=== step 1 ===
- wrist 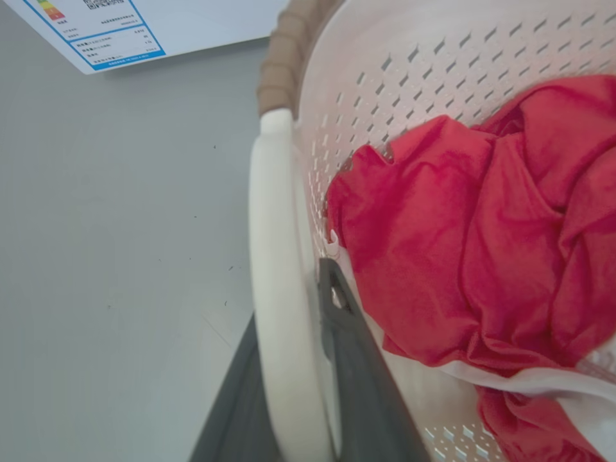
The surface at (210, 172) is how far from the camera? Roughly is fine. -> Approx. 24cm
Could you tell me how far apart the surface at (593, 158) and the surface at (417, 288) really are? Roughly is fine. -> Approx. 12cm
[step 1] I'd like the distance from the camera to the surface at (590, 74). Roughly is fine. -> Approx. 17cm
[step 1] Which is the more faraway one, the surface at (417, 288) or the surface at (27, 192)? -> The surface at (27, 192)
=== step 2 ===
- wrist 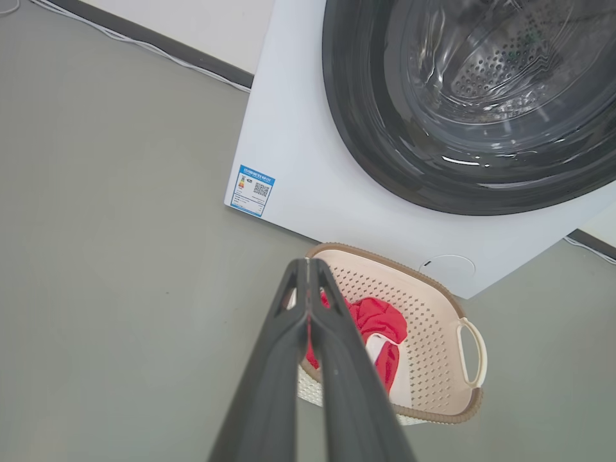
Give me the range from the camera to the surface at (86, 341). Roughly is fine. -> Approx. 46cm
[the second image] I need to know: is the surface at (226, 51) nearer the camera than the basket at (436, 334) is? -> No
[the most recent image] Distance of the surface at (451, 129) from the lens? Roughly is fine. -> Approx. 53cm
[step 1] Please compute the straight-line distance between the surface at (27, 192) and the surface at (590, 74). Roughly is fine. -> Approx. 39cm
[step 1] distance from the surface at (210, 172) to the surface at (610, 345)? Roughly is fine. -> Approx. 26cm
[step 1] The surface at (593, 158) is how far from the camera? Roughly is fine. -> Approx. 16cm
